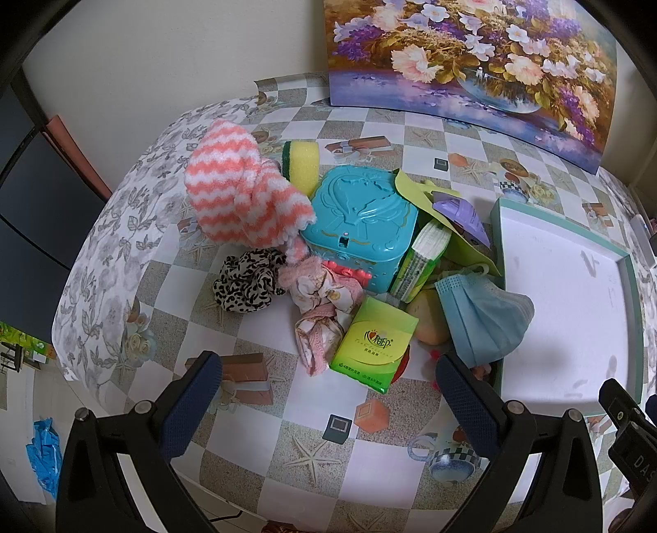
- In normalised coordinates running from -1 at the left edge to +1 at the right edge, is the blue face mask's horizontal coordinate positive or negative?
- positive
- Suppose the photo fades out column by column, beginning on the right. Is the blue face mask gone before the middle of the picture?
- yes
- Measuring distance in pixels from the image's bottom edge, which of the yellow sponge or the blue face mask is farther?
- the yellow sponge
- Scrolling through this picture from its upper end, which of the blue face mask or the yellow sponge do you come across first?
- the yellow sponge
